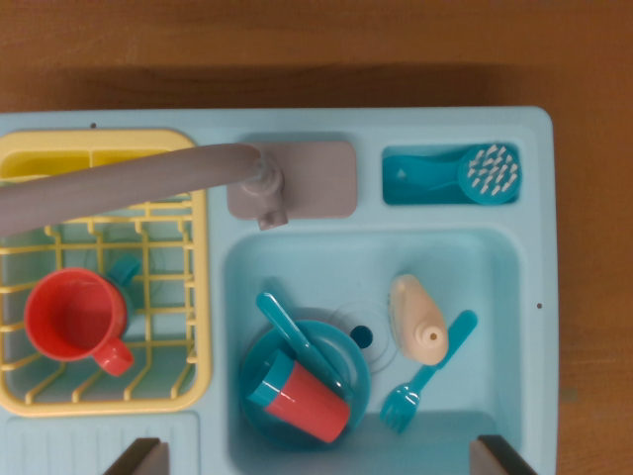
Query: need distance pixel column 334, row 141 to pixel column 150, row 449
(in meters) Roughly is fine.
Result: ~0.29 m
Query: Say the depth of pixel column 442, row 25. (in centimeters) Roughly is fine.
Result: About 50 cm.
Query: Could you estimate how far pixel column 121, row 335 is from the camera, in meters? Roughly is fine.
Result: That's 0.41 m.
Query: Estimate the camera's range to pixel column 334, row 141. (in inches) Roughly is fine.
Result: The camera is 16 in from pixel column 334, row 141.
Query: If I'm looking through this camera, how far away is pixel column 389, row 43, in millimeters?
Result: The depth is 496 mm.
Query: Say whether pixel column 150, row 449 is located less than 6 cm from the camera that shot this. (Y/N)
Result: N
